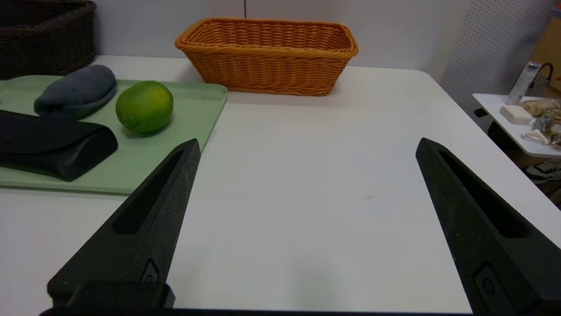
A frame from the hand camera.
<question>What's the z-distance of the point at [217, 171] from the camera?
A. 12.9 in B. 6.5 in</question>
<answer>A.</answer>
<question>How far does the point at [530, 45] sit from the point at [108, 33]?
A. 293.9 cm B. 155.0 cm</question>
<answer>B.</answer>
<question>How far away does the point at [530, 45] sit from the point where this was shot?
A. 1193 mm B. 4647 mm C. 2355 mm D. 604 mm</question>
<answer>A.</answer>
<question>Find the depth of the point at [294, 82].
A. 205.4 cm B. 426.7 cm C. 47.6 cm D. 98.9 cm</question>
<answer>C.</answer>
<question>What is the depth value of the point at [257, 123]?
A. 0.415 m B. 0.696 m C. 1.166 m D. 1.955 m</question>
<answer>A.</answer>
